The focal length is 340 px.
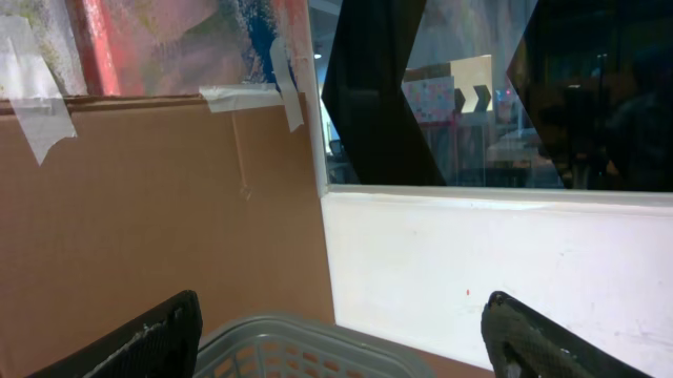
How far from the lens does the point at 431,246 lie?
730 mm

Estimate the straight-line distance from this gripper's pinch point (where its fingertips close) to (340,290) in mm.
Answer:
843

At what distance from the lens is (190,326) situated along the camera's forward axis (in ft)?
0.30

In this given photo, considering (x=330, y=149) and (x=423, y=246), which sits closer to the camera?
(x=423, y=246)

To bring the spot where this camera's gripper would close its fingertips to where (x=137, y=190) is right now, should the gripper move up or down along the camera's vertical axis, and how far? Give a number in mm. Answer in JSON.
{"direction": "up", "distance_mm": 32}

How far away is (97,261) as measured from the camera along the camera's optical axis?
0.45 m

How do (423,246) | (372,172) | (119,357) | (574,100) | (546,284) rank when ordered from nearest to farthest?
1. (119,357)
2. (574,100)
3. (546,284)
4. (423,246)
5. (372,172)

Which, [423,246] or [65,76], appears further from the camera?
[423,246]

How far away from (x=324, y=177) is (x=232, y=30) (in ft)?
1.27

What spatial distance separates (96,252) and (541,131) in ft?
2.39

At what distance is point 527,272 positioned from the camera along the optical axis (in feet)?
2.07

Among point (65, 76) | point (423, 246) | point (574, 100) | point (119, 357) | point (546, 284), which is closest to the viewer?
point (119, 357)

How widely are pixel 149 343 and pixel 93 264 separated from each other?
476mm

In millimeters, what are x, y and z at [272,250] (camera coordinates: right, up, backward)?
(-140, -129, -723)

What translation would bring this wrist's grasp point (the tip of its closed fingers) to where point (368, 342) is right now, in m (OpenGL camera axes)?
(0.036, -0.151, -0.315)

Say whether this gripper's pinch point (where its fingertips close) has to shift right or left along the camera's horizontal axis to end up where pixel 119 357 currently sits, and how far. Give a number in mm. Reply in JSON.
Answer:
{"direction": "left", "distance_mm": 40}

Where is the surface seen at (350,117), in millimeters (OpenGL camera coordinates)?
(28, 174, -821)

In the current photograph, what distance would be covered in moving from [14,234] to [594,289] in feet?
2.75

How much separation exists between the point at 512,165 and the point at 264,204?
1.615ft

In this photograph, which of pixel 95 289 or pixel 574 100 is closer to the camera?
pixel 95 289

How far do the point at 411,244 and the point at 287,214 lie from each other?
28.2 centimetres

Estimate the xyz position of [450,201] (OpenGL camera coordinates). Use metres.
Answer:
(0.224, -0.023, -0.686)

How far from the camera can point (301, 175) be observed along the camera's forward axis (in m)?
0.80

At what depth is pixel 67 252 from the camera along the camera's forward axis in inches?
16.68

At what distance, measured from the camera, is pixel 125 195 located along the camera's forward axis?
47.8 centimetres

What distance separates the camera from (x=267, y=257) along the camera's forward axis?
71.1cm

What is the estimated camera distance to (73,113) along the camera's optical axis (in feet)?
1.40
